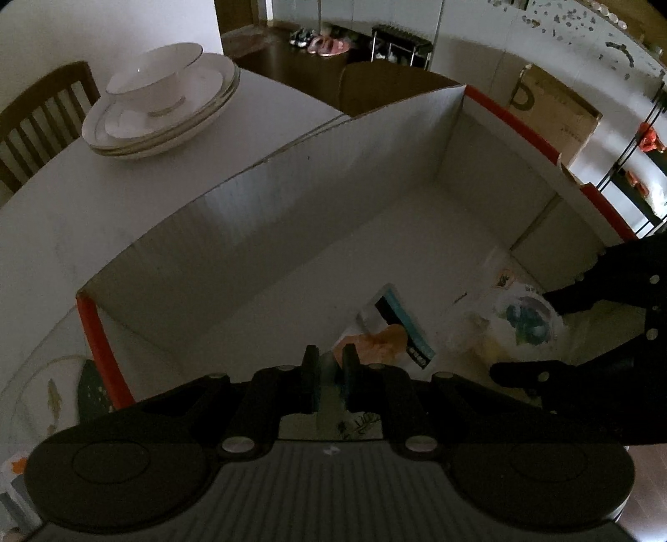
What is the true 3D distance from pixel (406, 399) to pixel (163, 91) in cm?
Answer: 34.1 cm
how far away is pixel (354, 263) from the camera in this shot
(in cm)
Answer: 23.6 cm
Not the pixel distance, the real one: how far is pixel (280, 60) from pixel (354, 263) in cm?
Answer: 223.9 cm
What's the distance between pixel (308, 32) and pixel (180, 372) in cm?
Answer: 258.0 cm
Find the depth of pixel (308, 32). (in cm)
Answer: 186.3 cm
Give the depth of pixel (163, 91) relative to the camera. (in cm)
Answer: 24.7 cm
distance from camera to pixel (129, 106) in cm?
Answer: 24.6 cm
